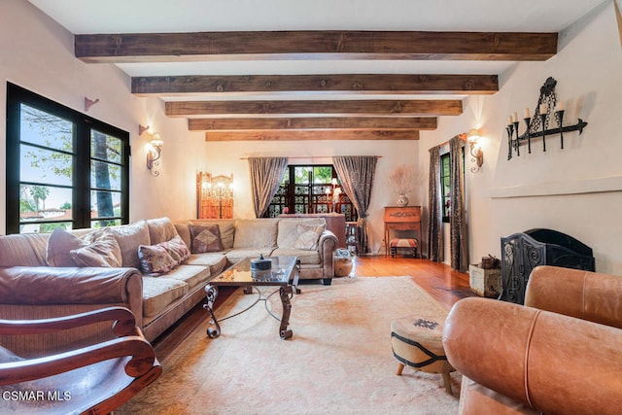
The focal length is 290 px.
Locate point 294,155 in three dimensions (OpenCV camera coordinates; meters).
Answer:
(-0.37, -1.17, 6.55)

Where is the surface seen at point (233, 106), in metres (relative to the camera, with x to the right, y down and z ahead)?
(-1.25, -1.63, 4.64)

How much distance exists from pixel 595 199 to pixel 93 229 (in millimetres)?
4271

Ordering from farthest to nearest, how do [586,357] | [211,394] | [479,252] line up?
[479,252] → [211,394] → [586,357]

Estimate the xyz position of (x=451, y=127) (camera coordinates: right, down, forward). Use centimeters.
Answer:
(248, -141, 508)

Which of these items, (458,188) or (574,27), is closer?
(574,27)

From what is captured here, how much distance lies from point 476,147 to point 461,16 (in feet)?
7.31

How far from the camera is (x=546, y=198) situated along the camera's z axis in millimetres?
2709

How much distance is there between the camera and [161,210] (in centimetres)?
442

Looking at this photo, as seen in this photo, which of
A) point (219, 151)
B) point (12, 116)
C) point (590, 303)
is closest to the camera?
point (590, 303)

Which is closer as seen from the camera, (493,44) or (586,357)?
(586,357)

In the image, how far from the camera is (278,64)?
3.43 m

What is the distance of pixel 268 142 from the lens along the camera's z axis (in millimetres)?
6566

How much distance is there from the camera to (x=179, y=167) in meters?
5.09

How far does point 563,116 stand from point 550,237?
1100mm

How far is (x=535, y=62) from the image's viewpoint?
9.82ft

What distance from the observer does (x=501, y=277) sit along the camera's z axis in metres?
3.13

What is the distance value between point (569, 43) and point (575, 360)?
10.7ft

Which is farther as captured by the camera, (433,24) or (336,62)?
(336,62)

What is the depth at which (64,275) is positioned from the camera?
1.72 meters

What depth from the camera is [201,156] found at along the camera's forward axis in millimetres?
6254

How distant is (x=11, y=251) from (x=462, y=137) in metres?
5.33

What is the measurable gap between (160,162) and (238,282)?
2953 mm
